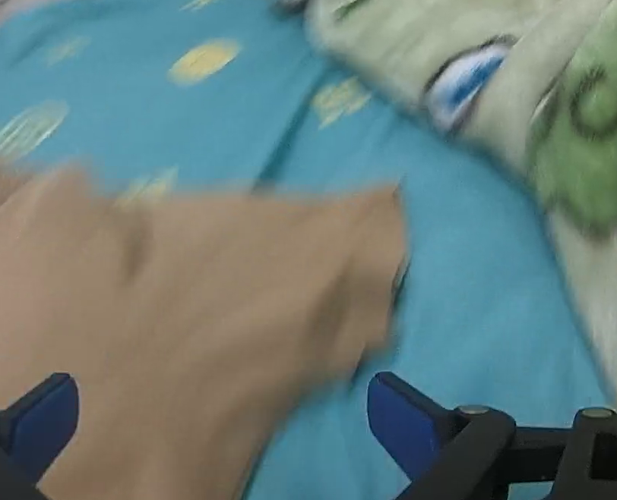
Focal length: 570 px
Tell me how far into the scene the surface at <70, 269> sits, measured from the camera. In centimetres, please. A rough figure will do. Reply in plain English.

In camera coordinates, the surface at <70, 269> has a depth of 30 centimetres.

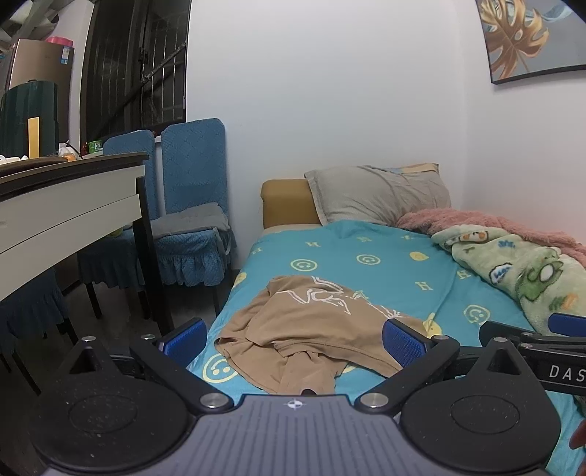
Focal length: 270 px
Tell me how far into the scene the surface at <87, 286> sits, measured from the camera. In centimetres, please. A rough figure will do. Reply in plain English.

In camera coordinates, the surface at <87, 286> has a depth of 108 centimetres.

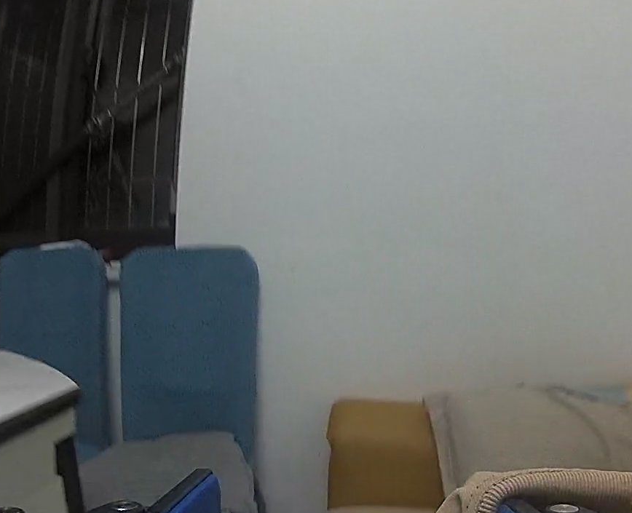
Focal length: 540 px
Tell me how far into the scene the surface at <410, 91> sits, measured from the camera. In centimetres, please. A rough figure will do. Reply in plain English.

In camera coordinates, the surface at <410, 91> has a depth of 124 centimetres.

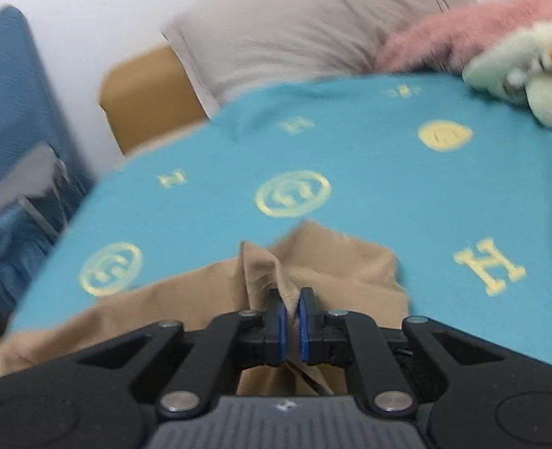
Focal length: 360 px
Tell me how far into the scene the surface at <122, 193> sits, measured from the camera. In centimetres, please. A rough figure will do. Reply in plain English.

In camera coordinates, the surface at <122, 193> has a depth of 52 centimetres.

